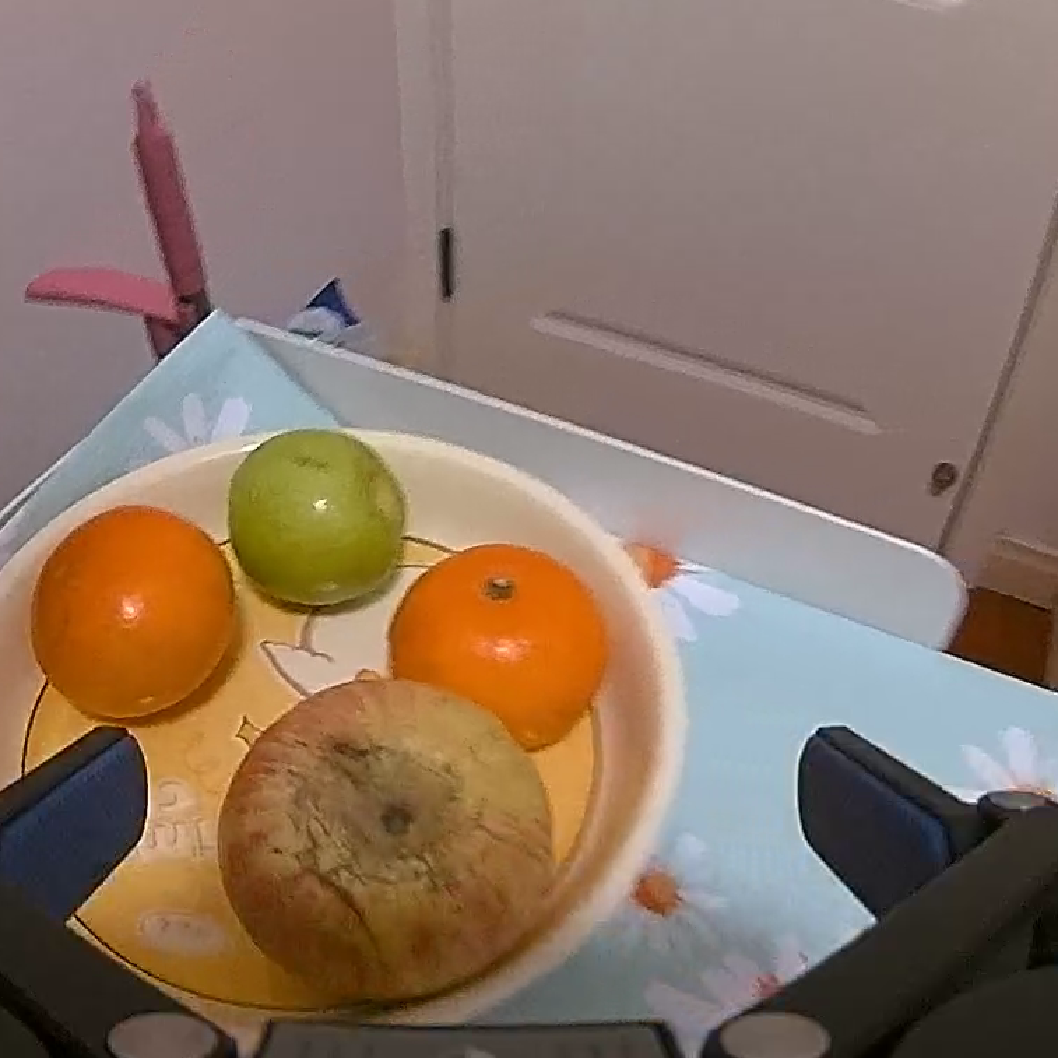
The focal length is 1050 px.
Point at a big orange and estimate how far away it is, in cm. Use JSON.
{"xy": [136, 619], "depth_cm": 26.0}
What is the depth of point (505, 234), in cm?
136.7
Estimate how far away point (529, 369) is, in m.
1.497
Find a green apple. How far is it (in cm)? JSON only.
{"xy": [313, 494], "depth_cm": 28.9}
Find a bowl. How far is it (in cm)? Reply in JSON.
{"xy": [158, 916], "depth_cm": 24.1}
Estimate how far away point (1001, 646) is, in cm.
125.0
